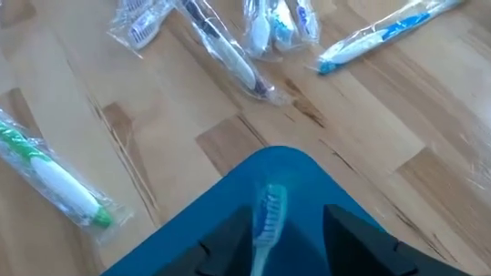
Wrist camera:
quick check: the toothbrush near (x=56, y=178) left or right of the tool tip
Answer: left
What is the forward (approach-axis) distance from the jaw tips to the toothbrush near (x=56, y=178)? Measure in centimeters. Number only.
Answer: 7.7
